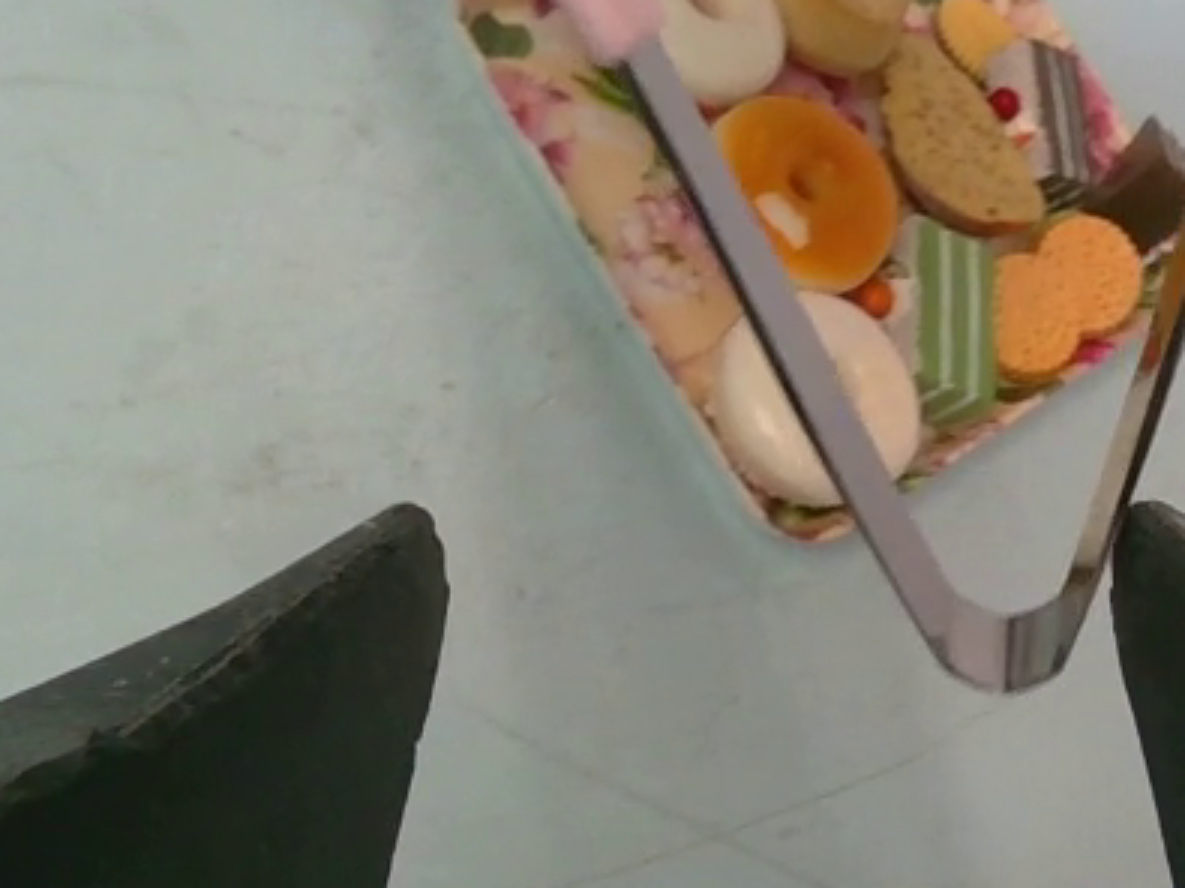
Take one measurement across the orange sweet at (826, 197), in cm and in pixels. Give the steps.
Physical size ≈ 6.8 cm
Edge pixels: (770, 96), (869, 275)
Size in the image = √((869 - 770)² + (275 - 96)²) = 205 px
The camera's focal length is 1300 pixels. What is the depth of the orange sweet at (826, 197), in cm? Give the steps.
Distance from the camera = focal length × physical size / size in the image = 1300 × 6.8 / 205 = 43.1 cm
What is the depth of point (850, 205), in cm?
42.4
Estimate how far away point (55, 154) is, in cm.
32.6
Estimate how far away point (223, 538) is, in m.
0.309
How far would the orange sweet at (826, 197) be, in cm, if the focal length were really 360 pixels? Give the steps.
Distance from the camera = focal length × physical size / size in the image = 360 × 6.8 / 205 = 11.9 cm
